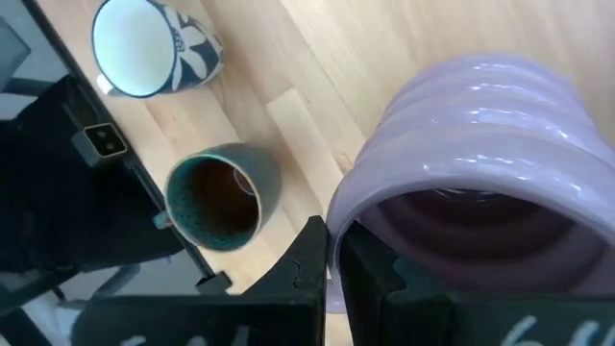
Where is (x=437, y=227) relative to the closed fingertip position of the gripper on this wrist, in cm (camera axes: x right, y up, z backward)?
(4.7, -0.4, -2.5)

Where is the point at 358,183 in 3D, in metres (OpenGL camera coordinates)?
(0.015, -0.002, -0.087)

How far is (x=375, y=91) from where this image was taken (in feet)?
1.099

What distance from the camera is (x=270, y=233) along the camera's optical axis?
41.6cm

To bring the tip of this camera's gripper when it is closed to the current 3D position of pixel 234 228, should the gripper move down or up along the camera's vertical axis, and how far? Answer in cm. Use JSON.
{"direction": "down", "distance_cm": 3.8}

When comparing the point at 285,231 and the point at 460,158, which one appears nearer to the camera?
the point at 460,158

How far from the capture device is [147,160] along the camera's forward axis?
0.431 metres

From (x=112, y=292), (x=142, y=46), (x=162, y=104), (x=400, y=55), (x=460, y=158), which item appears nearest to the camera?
(x=460, y=158)

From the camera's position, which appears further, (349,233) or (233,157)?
(233,157)

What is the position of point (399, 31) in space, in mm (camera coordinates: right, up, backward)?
(95, 146, -314)

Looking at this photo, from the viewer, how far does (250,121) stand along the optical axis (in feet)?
1.241

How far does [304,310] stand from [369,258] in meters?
0.043

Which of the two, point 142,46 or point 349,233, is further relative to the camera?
point 142,46

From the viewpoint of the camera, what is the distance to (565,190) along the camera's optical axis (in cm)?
6.5

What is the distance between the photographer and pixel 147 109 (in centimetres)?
40.9

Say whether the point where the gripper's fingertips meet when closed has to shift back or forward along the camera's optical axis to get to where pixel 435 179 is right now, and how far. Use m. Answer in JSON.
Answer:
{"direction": "back", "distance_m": 0.036}

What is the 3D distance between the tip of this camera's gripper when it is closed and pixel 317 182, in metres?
0.270

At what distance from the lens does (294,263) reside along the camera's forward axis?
0.070 m

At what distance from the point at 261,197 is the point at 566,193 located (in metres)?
0.236

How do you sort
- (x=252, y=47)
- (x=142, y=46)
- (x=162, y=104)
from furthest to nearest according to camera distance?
1. (x=162, y=104)
2. (x=252, y=47)
3. (x=142, y=46)

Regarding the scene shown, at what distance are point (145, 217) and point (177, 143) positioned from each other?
1.210ft

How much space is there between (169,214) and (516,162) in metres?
0.296

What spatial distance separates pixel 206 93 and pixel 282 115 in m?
0.102

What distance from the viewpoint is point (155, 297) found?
0.034m

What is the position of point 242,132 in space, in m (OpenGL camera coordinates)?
(-0.077, 0.053, -0.385)

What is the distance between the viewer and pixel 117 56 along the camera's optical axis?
0.922 ft

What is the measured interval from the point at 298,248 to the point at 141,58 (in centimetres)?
27.3
